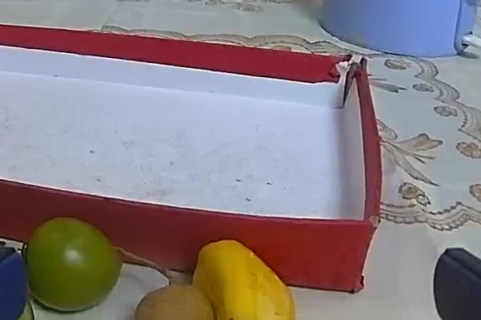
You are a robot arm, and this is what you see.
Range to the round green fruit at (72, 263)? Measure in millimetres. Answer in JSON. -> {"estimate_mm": 208}
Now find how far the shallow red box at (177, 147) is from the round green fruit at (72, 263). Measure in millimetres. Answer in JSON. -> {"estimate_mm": 138}
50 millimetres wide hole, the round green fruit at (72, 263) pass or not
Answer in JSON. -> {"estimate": true}
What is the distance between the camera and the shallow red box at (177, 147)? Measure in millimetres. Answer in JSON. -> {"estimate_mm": 340}
